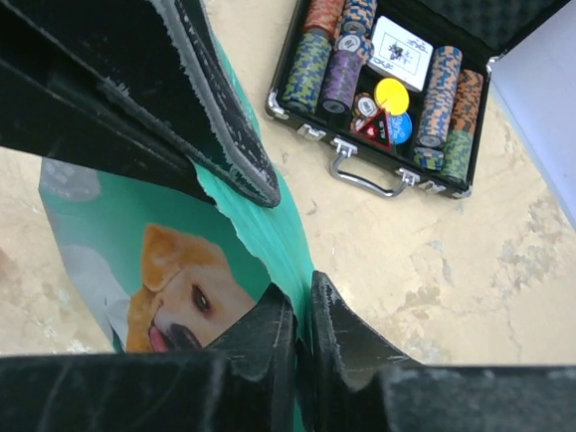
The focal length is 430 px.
Could you check which is nearer to the camera, point [309, 70] or point [455, 236]? Return JSON. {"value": "point [309, 70]"}
distance from camera to point [68, 197]? In cm, please. Return JSON. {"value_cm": 22.3}
How much distance separates the camera from point [368, 139]? In cm, please. Return JSON. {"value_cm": 54.2}
the depth at point [128, 97]? In cm, please. Return JSON. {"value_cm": 8.7}
Guess how far point [271, 10] is from the lens. In cm, please. Return JSON. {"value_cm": 53.6}
Camera-to-point [274, 120] range? In cm, please. Return JSON. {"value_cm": 51.8}
